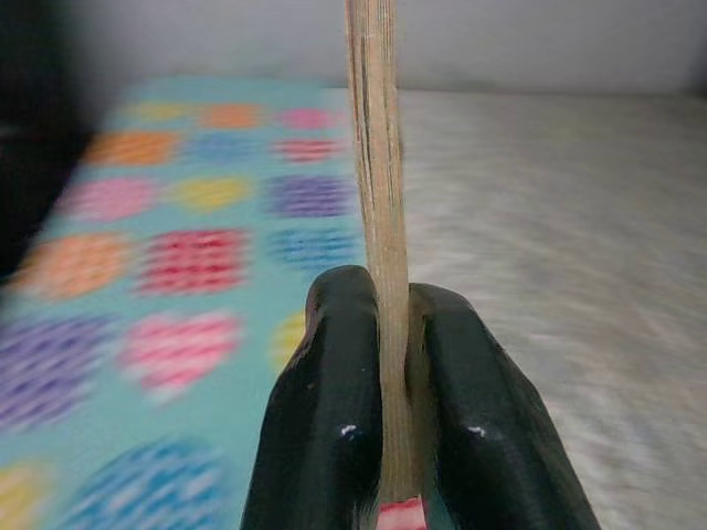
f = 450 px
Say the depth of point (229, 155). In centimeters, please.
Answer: 87.5 cm
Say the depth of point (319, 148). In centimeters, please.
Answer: 93.3 cm
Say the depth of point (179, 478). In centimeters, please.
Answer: 40.7 cm
